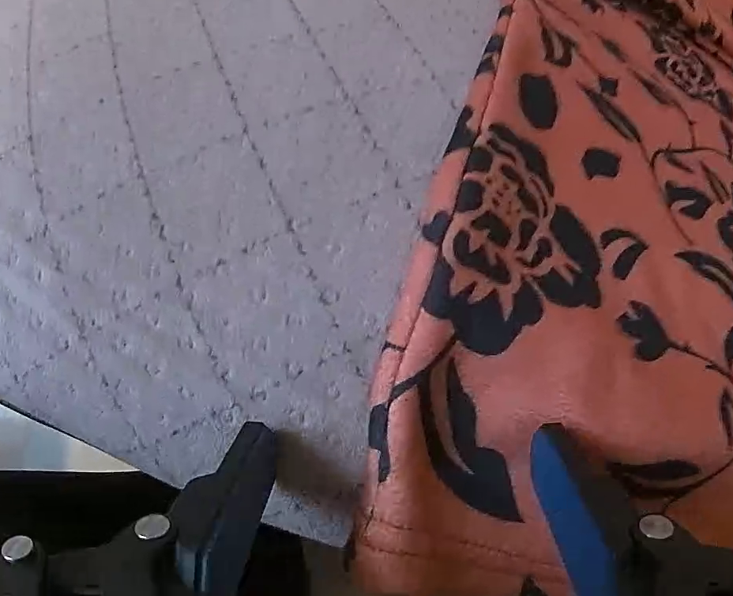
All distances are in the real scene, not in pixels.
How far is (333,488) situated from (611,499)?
6.5 centimetres

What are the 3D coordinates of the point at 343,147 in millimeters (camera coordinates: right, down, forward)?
(-7, -46, 145)

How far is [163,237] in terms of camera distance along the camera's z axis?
12.6 cm

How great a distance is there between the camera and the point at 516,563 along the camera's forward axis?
0.10m

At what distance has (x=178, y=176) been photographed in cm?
13.3

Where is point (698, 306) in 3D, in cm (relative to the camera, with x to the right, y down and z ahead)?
(11.1, 0.3, 13.6)

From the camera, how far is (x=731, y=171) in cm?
17.5

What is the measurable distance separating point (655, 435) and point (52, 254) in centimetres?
17.7

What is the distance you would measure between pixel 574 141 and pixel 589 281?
0.176ft

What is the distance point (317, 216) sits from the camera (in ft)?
0.45

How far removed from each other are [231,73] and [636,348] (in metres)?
0.16

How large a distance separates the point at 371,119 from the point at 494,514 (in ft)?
0.40

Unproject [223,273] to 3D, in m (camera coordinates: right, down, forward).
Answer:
(-0.038, -0.006, 0.126)

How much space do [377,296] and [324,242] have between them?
0.069ft

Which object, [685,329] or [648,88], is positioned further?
[648,88]

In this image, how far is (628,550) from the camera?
0.212 feet

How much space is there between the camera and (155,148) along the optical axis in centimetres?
13.5

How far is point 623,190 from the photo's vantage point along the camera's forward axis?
148 mm

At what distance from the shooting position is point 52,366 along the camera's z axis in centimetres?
10.9
